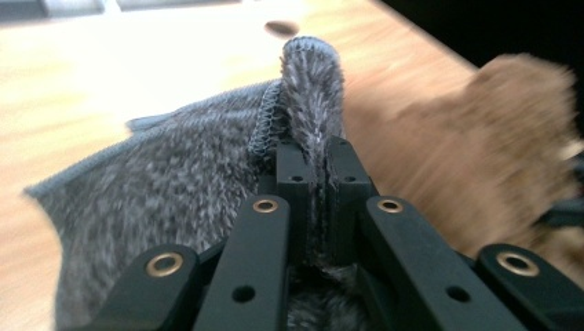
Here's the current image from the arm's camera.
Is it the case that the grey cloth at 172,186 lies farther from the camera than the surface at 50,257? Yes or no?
no
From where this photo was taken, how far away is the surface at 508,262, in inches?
Approximately 2.4 inches.
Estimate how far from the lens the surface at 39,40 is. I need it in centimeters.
Estimated at 31.4 centimeters.
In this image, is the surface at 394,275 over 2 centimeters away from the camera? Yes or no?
yes
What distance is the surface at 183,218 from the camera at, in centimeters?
Approximately 11.9 centimeters.
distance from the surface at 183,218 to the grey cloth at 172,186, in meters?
Just about 0.019 meters.
